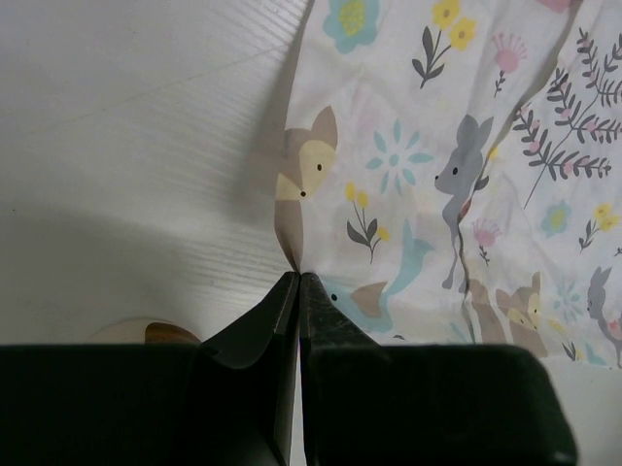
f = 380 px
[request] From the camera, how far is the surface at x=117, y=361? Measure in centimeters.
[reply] approximately 3.3 cm
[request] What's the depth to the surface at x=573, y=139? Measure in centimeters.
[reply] approximately 23.4 cm
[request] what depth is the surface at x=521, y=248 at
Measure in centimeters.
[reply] approximately 25.6 cm
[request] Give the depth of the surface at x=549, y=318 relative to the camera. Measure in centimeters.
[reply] approximately 29.0 cm
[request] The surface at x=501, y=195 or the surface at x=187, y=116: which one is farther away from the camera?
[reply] the surface at x=501, y=195
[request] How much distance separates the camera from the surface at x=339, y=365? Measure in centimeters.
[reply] approximately 3.3 cm
